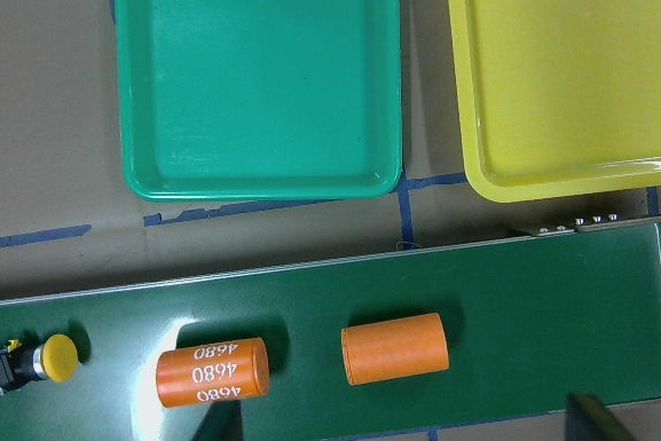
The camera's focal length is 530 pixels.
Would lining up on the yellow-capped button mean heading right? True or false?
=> False.
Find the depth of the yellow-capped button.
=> Approx. 17.1 inches.
